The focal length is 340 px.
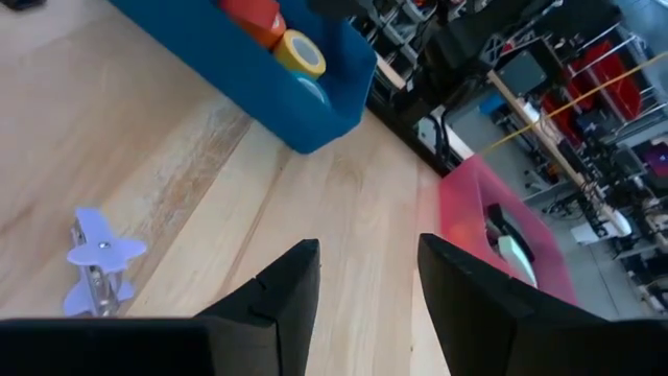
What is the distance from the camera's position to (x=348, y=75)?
441 millimetres

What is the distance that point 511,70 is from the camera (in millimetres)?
1854

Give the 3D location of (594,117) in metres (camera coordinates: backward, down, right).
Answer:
(-4.297, -0.931, 3.327)

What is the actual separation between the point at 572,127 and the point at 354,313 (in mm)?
5050

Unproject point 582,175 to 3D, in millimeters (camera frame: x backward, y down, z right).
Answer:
(-2298, -95, 1699)

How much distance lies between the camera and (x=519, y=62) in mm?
1821

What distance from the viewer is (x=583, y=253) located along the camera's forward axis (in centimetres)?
439.3

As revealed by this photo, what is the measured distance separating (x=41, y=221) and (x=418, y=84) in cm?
44.3

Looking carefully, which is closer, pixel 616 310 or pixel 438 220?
pixel 438 220

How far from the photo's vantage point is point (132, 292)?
0.192 meters

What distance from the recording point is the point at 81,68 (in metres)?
0.234

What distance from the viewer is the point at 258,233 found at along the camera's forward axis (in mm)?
269

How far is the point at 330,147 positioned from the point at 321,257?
0.454ft

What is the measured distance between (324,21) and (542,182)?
456.2 cm

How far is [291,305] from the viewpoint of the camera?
6.7 cm

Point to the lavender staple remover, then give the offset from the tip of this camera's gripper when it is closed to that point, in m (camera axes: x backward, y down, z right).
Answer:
(99, 262), offset (-0.045, 0.015, -0.119)

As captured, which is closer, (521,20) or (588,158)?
(521,20)
